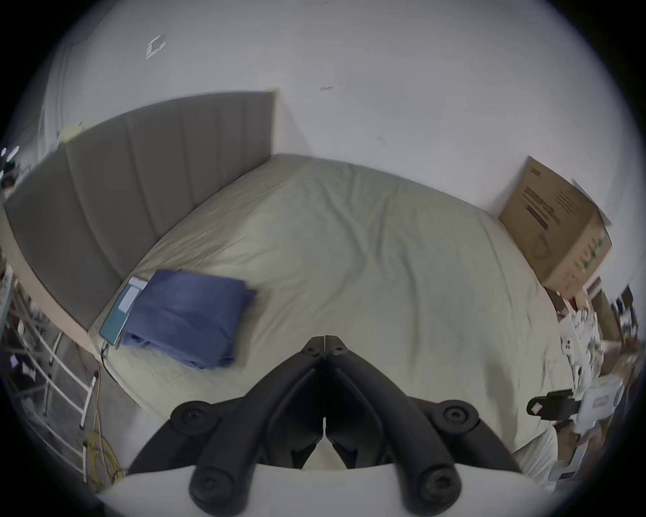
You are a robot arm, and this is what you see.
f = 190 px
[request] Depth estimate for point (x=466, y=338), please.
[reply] From the viewpoint of this photo, point (x=466, y=338) is 30.9 cm away.
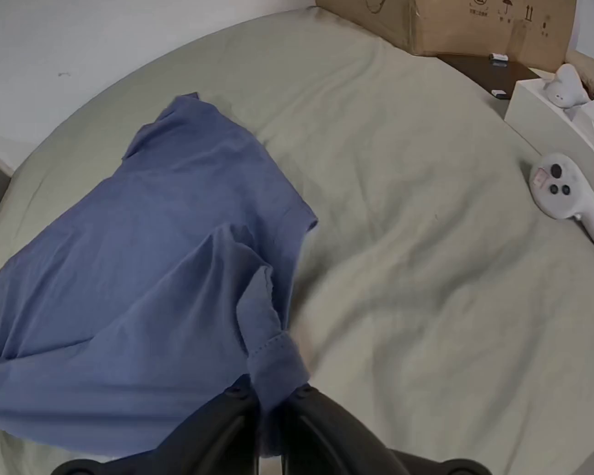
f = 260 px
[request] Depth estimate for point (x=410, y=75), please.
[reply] From the viewpoint of this photo, point (x=410, y=75) is 32.7 cm away.
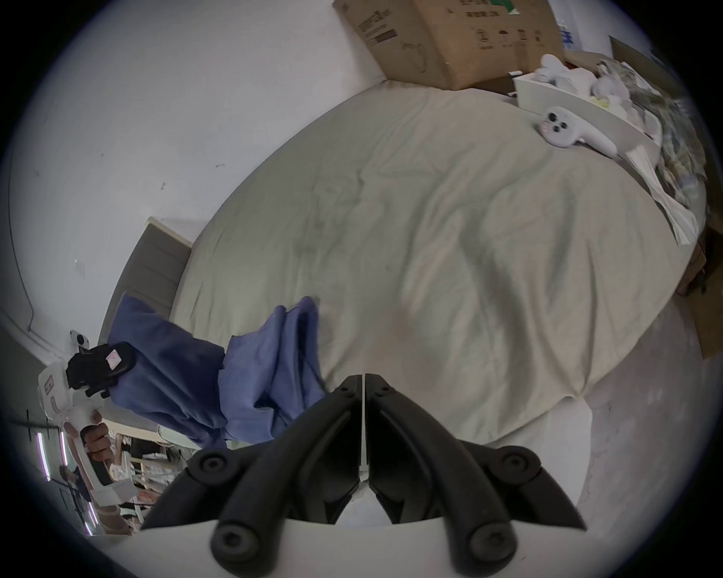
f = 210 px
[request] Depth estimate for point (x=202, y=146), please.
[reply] From the viewpoint of this photo, point (x=202, y=146) is 71.9 cm away.
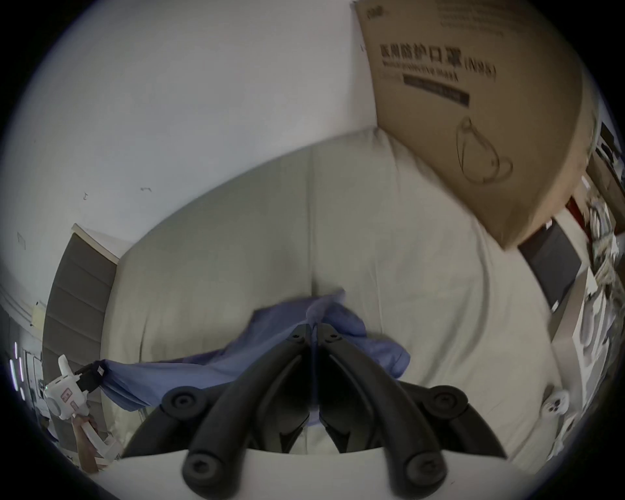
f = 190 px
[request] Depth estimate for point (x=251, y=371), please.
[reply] From the viewpoint of this photo, point (x=251, y=371) is 6.1 cm away.
